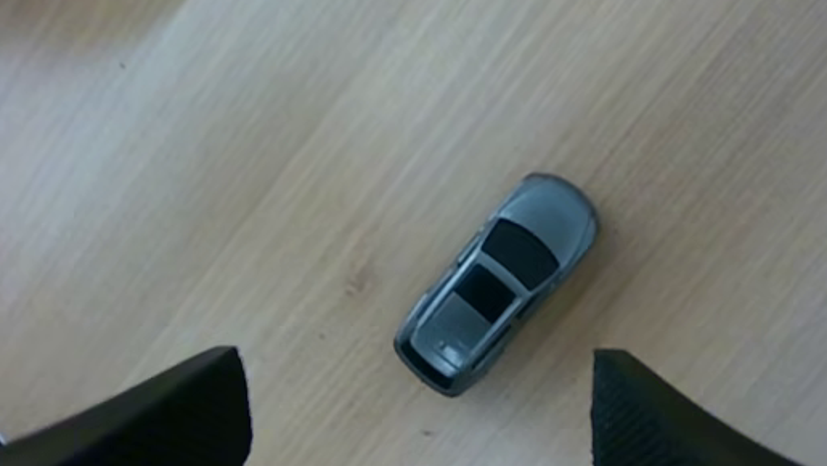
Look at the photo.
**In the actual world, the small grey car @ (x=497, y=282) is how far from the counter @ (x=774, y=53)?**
Somewhere around 0.101 m.

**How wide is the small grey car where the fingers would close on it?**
I'd estimate 0.023 m.

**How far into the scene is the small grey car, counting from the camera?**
Depth: 0.161 m.

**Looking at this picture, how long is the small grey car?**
That's around 0.065 m.

